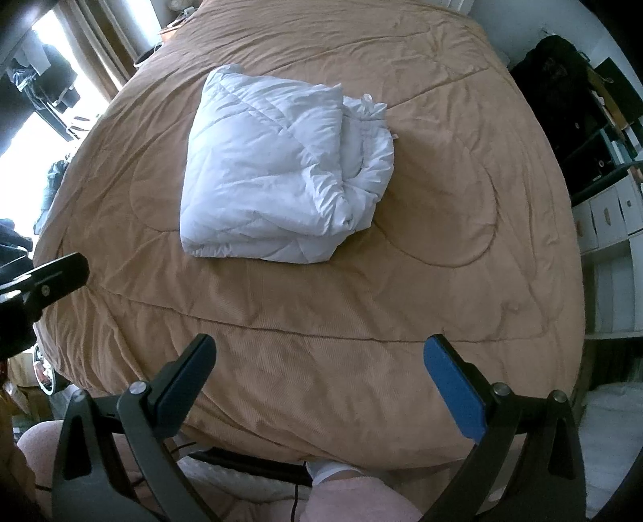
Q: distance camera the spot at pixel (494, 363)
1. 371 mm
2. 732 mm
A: 1.
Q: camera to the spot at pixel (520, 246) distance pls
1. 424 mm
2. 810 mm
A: 1.
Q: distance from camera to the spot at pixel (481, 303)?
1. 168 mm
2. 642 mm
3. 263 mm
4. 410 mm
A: 4.
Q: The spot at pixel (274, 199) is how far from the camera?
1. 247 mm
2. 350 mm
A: 2.
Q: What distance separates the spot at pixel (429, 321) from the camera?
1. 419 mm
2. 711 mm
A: 1.
